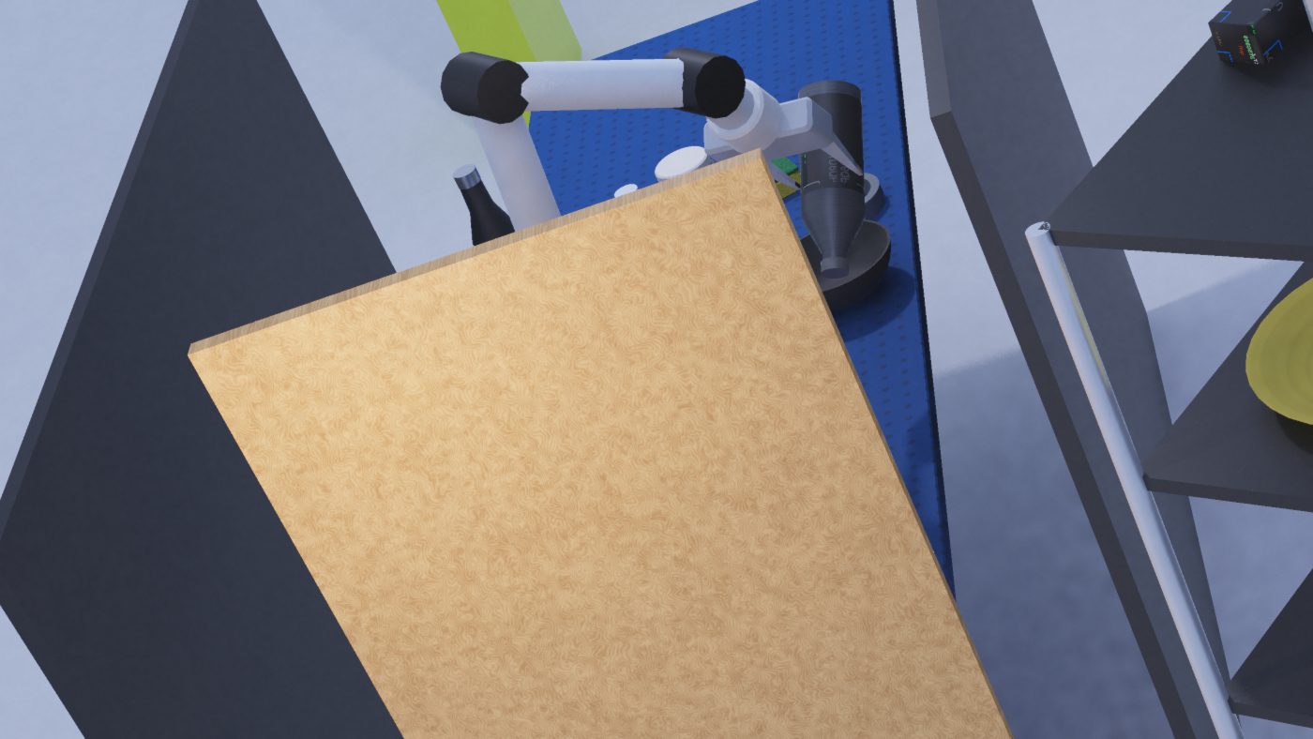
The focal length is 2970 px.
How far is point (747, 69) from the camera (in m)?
4.07
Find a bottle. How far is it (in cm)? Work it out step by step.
Position in the image: (834, 180)
Edge pixels: (800, 180), (863, 178)
Apparent size = √((863 − 800)² + (180 − 178)²) = 63 px
Physical size ≈ 6.7 cm
Distance = focal length × physical size / apparent size = 2970 × 6.7 / 63 = 315.9 cm
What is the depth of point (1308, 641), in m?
2.56
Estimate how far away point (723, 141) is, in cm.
304.0
